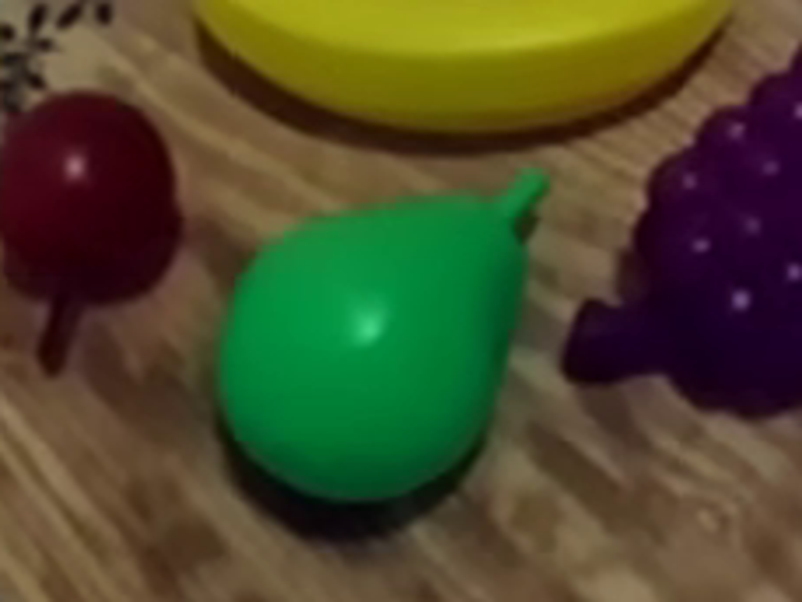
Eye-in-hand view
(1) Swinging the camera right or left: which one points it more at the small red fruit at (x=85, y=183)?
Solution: Left
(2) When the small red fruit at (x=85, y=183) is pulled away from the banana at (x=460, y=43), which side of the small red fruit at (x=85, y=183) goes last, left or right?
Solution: Right
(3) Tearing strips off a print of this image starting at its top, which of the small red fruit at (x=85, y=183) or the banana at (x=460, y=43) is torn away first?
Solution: The banana
